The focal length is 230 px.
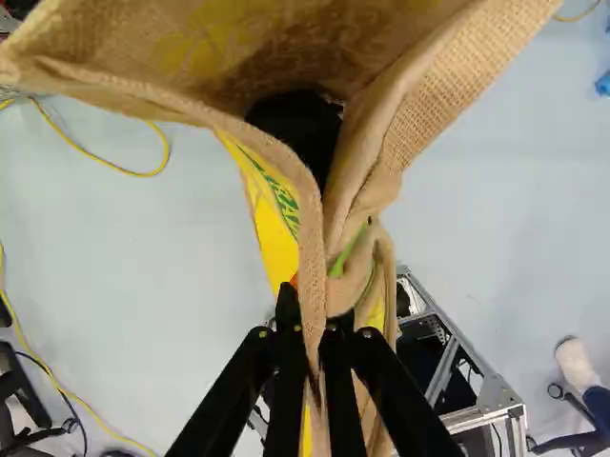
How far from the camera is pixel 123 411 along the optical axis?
1.115m

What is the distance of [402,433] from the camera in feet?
0.295

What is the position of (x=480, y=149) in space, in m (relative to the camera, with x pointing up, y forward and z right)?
(0.281, 0.718, 0.537)

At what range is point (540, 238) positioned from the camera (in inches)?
31.20

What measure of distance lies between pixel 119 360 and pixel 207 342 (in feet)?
1.456

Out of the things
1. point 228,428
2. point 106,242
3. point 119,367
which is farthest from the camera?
point 119,367

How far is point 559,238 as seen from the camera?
0.790m

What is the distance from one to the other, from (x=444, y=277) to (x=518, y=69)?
691 mm

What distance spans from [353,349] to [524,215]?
973 mm

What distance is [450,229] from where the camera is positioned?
2.619 feet

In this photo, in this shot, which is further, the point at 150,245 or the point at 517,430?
the point at 150,245

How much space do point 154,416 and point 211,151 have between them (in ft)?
4.337

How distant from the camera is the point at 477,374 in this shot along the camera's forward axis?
40.5 centimetres

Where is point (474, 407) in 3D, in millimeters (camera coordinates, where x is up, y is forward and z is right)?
(-267, 348, 254)

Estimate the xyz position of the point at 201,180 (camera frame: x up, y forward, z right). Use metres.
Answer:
(0.194, 0.768, -0.375)

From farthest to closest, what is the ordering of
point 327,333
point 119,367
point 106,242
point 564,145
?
1. point 119,367
2. point 106,242
3. point 564,145
4. point 327,333

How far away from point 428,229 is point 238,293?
750 millimetres

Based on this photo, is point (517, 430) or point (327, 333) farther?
point (517, 430)

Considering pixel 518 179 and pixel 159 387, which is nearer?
pixel 518 179

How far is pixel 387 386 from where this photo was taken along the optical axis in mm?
99

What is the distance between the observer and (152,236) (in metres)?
0.834

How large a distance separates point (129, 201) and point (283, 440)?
97.8cm

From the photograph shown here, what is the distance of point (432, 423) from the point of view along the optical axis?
0.271 feet
